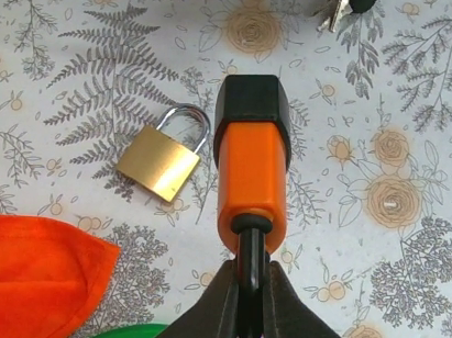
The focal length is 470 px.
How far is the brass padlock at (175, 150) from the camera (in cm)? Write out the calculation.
True span ≈ 4.6 cm
Endpoints: (142, 128), (195, 164)
Apparent span = √((195 - 142)² + (164 - 128)²) = 64 px
Depth = focal length × true span / apparent span = 470 × 4.6 / 64 = 33.8 cm
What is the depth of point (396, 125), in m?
0.359
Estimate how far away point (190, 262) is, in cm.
33.3
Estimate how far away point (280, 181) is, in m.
0.127
